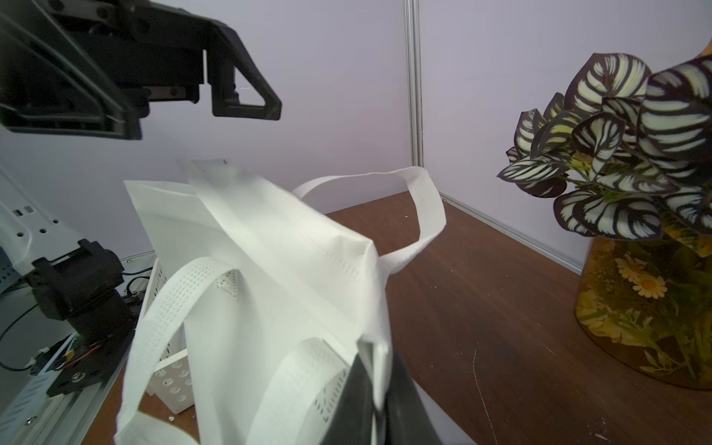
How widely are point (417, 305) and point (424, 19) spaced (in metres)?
0.663

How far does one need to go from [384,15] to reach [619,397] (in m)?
0.812

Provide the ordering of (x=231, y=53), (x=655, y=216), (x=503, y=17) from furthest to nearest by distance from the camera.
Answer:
(x=503, y=17)
(x=231, y=53)
(x=655, y=216)

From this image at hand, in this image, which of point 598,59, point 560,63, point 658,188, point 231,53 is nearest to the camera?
point 658,188

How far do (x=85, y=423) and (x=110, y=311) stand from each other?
0.156m

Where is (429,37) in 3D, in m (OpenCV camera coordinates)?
(0.158, -0.450, 0.643)

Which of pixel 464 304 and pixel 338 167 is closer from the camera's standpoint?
pixel 464 304

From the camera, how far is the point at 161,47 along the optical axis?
17.7 centimetres

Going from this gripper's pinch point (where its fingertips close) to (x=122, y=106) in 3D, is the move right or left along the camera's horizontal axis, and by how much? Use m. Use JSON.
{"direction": "left", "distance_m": 0.129}

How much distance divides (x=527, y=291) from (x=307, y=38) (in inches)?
27.08

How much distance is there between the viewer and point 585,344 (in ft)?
1.027

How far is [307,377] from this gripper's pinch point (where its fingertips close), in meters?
0.032

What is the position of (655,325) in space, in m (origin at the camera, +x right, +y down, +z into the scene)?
(0.291, 0.096, 0.252)

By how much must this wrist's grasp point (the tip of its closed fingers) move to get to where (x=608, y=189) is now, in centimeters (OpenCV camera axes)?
(16.7, -7.3, 7.9)

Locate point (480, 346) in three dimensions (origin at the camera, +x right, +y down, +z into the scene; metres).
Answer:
(0.149, 0.153, 0.335)

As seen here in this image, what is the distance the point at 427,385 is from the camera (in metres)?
0.302

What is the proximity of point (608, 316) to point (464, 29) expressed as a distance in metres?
0.555

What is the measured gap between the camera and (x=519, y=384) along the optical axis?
285 millimetres

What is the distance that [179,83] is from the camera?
19.6cm

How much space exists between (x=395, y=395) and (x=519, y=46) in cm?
56.0

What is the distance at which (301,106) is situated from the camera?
2.127ft

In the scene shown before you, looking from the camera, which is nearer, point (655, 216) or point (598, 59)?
point (655, 216)

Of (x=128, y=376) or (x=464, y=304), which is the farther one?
(x=464, y=304)

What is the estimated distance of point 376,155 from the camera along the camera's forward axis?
78.2cm

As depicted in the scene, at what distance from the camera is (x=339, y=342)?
10.5 centimetres

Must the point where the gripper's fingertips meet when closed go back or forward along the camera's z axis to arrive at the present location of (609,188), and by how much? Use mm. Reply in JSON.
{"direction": "forward", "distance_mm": 72}

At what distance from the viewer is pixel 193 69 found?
0.199 meters
